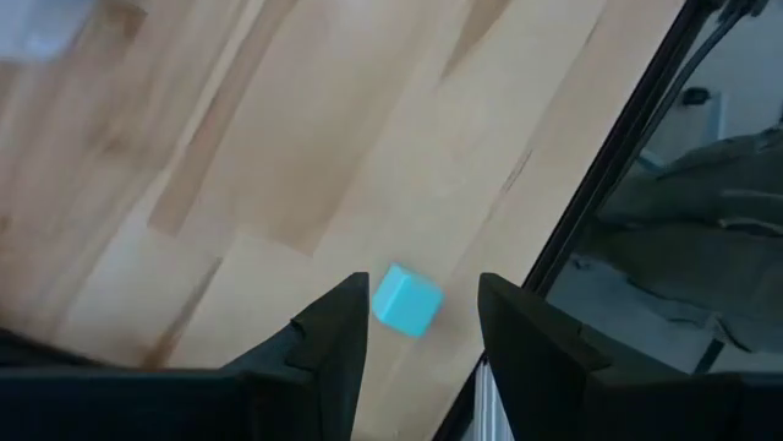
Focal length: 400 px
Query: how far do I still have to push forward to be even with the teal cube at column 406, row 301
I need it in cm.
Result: It's 12.2 cm.
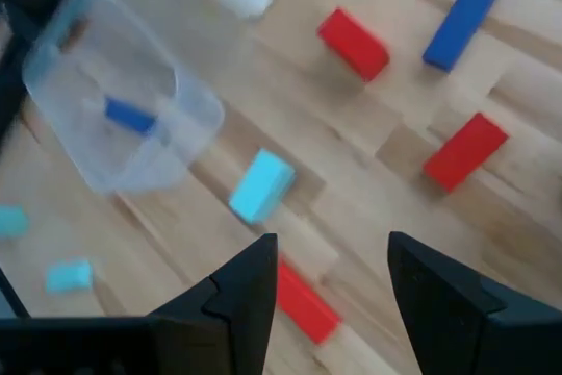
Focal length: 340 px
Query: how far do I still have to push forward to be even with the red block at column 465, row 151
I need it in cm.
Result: It's 15.9 cm.
